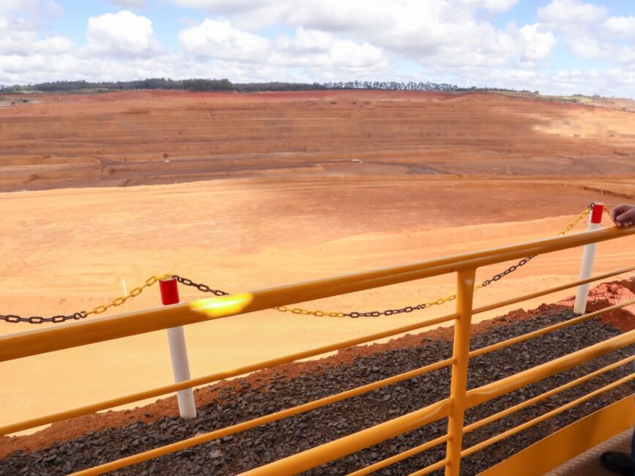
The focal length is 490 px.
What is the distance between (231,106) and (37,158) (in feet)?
50.2

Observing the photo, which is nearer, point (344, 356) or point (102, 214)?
point (344, 356)

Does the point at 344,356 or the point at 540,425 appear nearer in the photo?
the point at 540,425

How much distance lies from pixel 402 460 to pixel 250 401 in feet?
4.54

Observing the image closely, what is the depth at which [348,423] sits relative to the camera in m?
3.42

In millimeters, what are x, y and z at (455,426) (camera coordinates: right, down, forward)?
(514, 698, 1753)

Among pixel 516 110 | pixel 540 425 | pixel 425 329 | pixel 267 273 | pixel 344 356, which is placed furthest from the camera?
pixel 516 110

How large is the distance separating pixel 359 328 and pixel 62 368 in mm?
3577

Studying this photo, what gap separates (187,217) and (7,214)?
15.1 ft

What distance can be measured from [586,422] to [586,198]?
1466cm

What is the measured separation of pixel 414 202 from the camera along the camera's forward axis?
14.6m

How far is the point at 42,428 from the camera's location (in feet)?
14.5

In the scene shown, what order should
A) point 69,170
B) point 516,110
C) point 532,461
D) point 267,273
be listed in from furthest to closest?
point 516,110, point 69,170, point 267,273, point 532,461

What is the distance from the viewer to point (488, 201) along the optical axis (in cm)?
1447

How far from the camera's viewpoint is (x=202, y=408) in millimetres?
3847

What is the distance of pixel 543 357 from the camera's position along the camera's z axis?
13.6 ft

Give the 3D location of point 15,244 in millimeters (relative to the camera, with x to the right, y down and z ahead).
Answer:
(-6545, 149, 11416)

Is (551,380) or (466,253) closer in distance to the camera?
(466,253)

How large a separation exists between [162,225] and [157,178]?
7314 mm

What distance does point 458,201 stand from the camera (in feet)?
47.8

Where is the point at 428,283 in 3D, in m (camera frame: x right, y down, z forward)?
(1.98, 0.80, 8.50)

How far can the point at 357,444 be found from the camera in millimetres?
1601

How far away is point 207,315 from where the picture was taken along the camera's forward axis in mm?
1291
